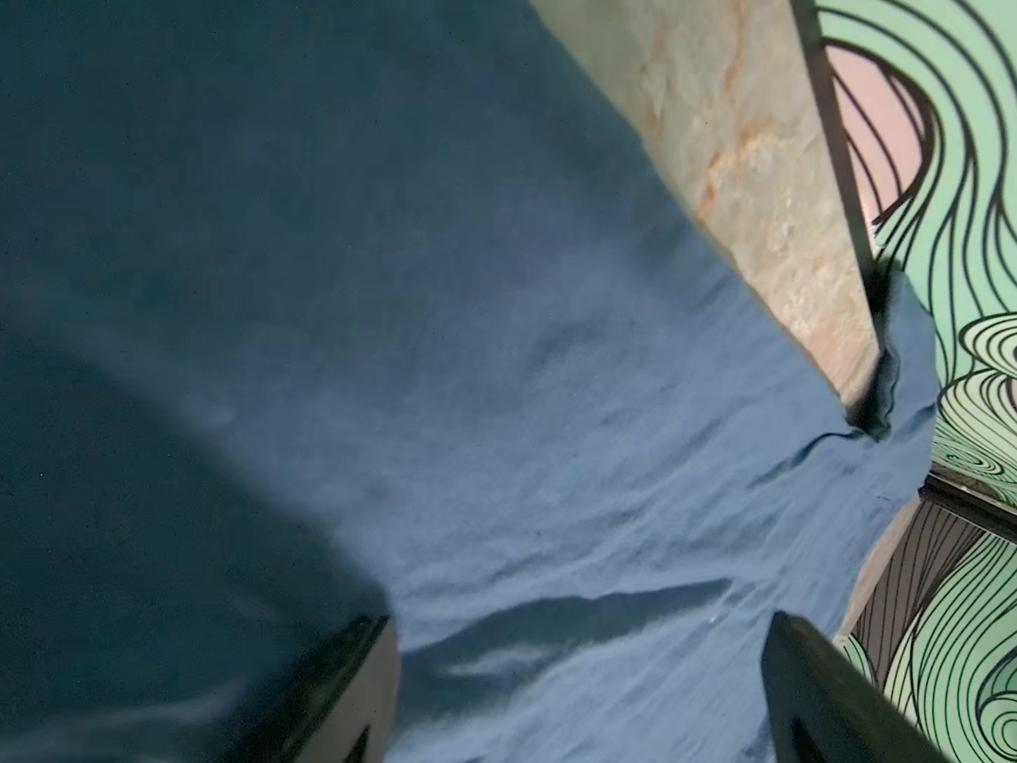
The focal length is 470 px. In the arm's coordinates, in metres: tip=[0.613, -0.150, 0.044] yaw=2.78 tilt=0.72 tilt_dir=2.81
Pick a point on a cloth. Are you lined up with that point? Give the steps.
Cloth: pixel (338, 348)
Where the gripper would land, going straight down: (505, 555)
Offset right in the picture: about -0.026 m
Offset up in the picture: about 0.058 m
Picture right, in the arm's axes = (cos(yaw), sin(yaw)) = (cos(2.78), sin(2.78)) = (-0.935, 0.354)
Picture up, in the arm's axes = (-sin(yaw), cos(yaw)) = (-0.354, -0.935)
Move = offset right * picture right + offset up * picture up = -0.026 * (-0.935, 0.354) + 0.058 * (-0.354, -0.935) = (0.004, -0.063) m
Target = tip + move = (0.613, -0.150) + (0.004, -0.063) = (0.617, -0.213) m
Distance to move = sqrt(0.004^2 + (-0.063)^2) = 0.063 m
Lined up (within 0.02 m)? 0.063 >= 0.02, so no
